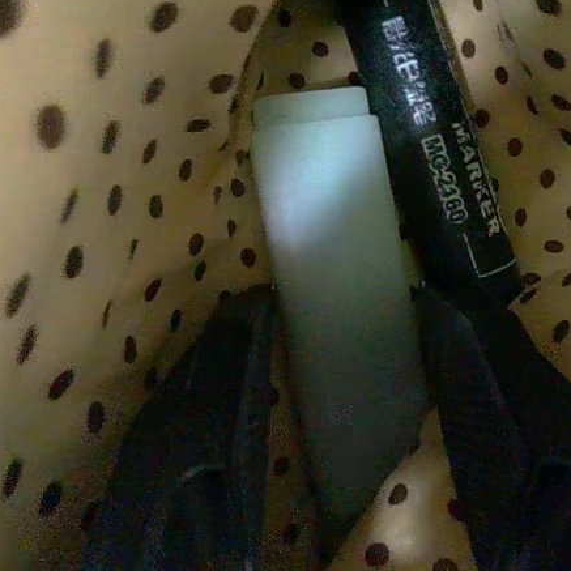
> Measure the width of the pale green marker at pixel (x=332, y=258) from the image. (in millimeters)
24 millimetres
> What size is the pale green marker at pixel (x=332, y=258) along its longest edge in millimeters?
75 millimetres
